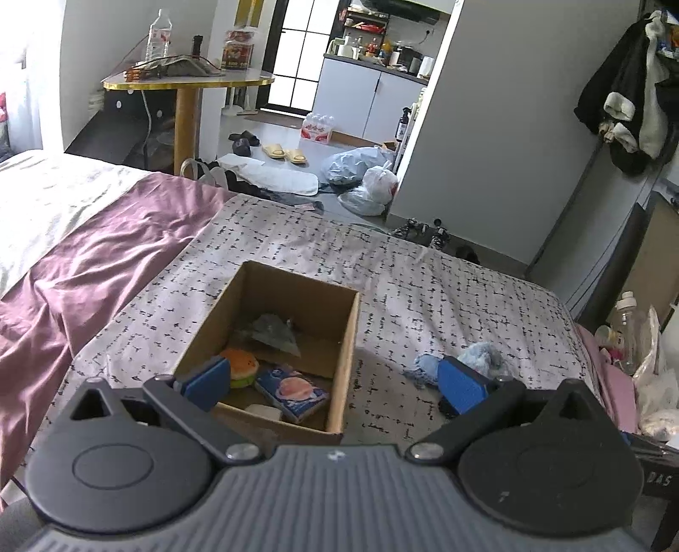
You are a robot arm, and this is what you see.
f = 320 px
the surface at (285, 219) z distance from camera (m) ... 0.63
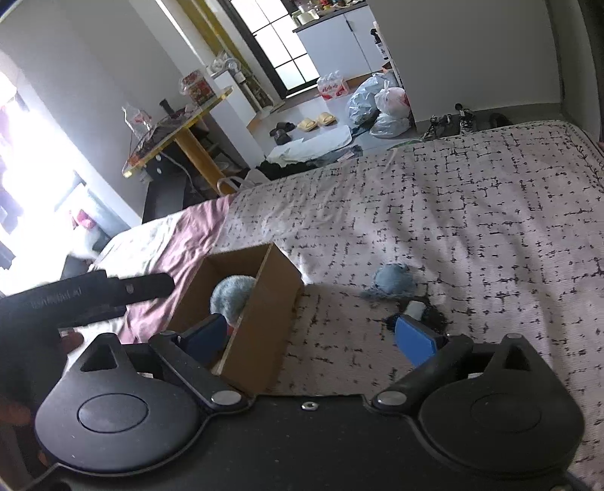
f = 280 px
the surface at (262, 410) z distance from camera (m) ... 0.05
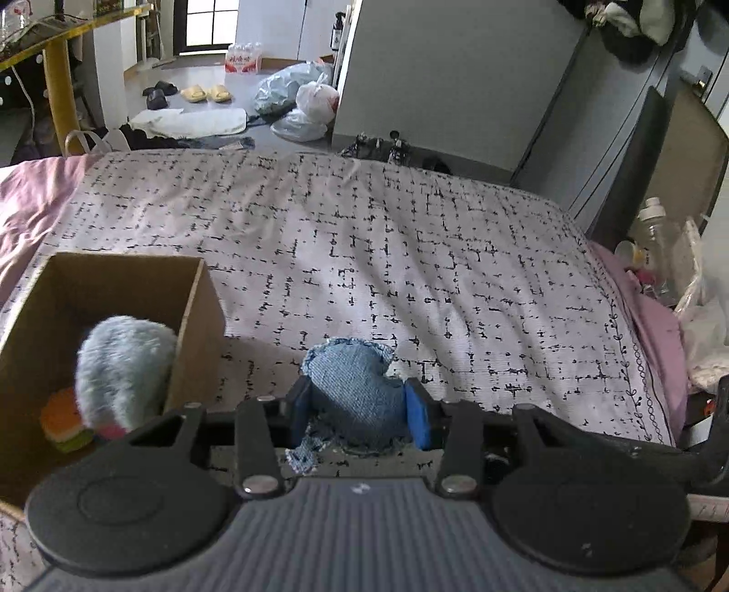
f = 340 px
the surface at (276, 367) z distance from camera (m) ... 0.27
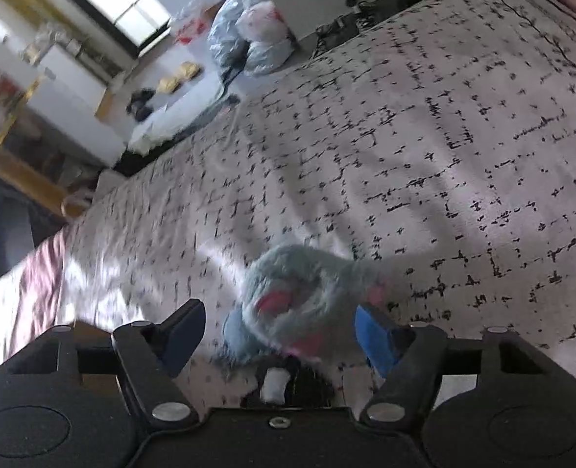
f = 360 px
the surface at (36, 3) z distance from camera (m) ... 2.02
